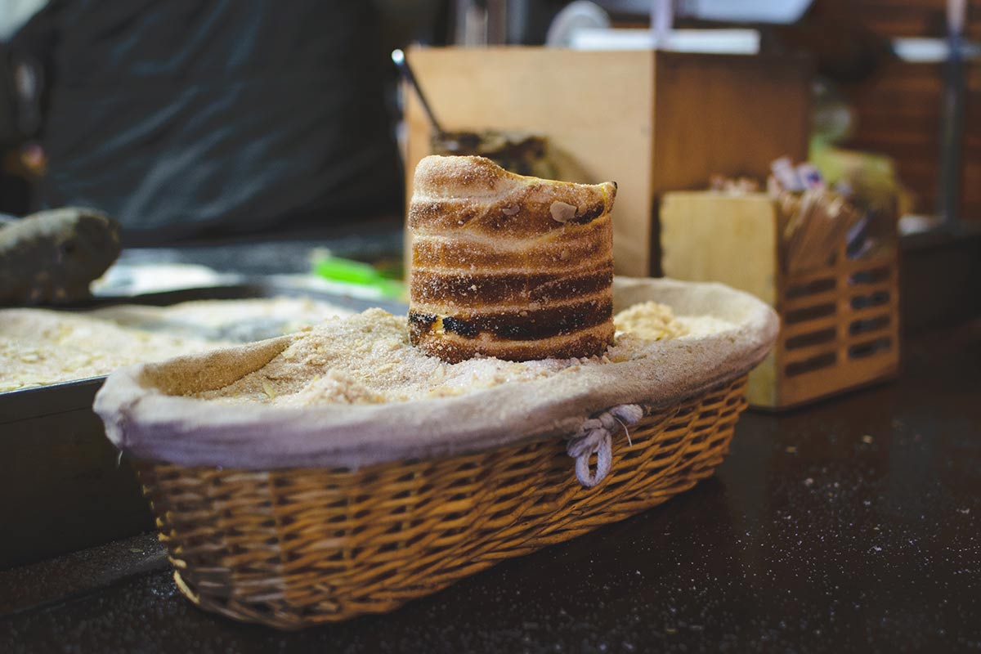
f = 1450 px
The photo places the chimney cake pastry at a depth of 77.4 cm.
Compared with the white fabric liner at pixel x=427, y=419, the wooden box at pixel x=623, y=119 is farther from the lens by 48.9 cm.
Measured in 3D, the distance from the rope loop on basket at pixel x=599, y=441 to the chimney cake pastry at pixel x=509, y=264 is 10.8 cm.
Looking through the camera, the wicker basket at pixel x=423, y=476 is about 69.5 cm away.
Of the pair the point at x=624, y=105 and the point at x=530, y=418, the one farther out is the point at x=624, y=105.
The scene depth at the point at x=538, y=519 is 77.3 cm.
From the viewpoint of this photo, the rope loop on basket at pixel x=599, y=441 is 74.1 cm away.
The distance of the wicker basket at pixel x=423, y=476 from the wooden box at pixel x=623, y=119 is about 54.2 cm.
